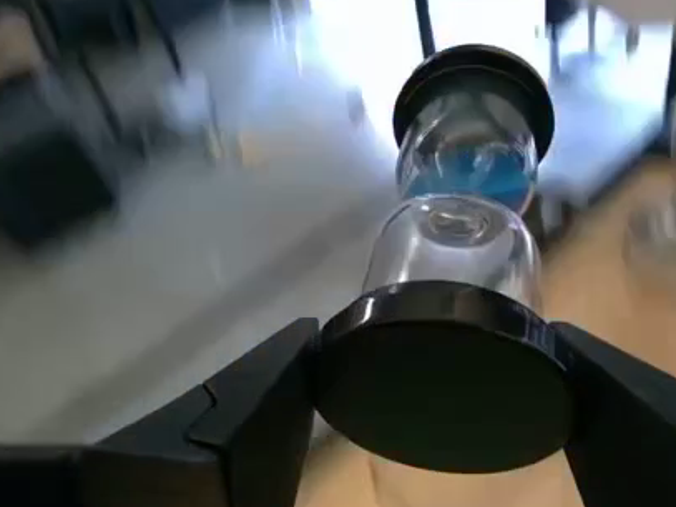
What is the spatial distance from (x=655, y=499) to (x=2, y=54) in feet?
10.278

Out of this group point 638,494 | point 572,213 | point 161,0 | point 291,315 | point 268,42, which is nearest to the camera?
point 638,494

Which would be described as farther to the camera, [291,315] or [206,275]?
[206,275]

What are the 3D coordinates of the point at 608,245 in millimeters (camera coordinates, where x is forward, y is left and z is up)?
(552, -290, 9)

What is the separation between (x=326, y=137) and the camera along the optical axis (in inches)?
110.65

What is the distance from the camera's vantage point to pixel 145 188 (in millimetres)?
2856

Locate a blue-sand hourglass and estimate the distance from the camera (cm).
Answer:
(462, 178), 12.6 cm

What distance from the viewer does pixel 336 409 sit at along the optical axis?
0.297 ft

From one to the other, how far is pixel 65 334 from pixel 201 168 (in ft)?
3.703

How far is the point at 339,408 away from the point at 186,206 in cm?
263.7

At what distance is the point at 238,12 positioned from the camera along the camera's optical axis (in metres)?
4.296

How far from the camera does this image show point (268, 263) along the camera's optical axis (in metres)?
2.111

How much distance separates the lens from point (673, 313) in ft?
1.530

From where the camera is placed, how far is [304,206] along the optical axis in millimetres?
2367

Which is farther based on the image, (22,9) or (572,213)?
(22,9)

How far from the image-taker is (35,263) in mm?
2557

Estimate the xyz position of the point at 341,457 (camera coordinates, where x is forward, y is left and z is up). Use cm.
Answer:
(44.9, -0.4, -17.0)

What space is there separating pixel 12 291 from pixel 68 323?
48.2 cm
